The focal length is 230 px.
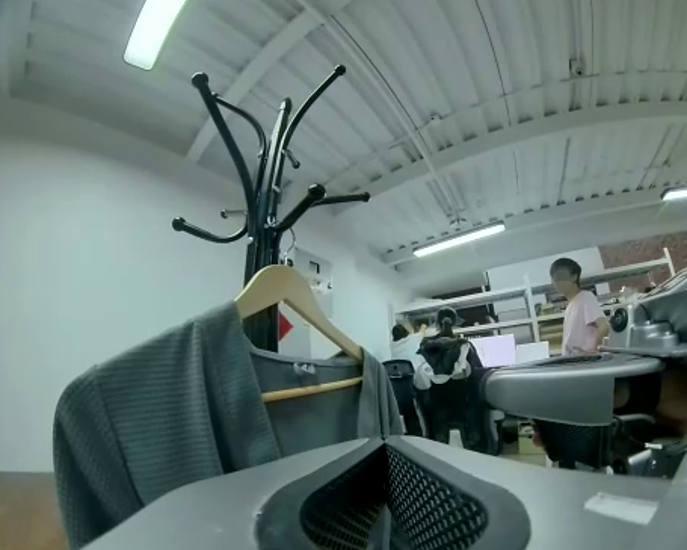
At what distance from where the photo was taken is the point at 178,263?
137.0 cm

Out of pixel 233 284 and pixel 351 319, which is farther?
pixel 351 319

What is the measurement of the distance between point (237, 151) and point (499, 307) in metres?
4.203

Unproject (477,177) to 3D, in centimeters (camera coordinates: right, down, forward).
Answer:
(129.7, -102.8, 202.0)

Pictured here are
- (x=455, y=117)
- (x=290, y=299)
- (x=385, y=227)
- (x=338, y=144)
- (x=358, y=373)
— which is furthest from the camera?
(x=385, y=227)

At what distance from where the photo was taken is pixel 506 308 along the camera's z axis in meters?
3.245

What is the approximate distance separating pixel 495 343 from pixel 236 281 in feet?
8.082

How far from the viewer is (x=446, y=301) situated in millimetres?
2747

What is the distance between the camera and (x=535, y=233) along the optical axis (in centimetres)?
252.5

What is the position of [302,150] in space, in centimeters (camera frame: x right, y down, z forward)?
(-34.9, -104.0, 184.7)

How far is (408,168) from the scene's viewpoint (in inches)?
77.06

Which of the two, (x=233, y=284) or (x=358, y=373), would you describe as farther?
(x=233, y=284)

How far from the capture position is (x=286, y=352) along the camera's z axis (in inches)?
48.17

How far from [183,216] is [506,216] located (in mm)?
3356

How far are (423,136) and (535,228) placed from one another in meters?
2.163

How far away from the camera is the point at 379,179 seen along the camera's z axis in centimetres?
213.2

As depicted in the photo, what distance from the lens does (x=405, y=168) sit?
6.476ft

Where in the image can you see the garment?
(142,413)
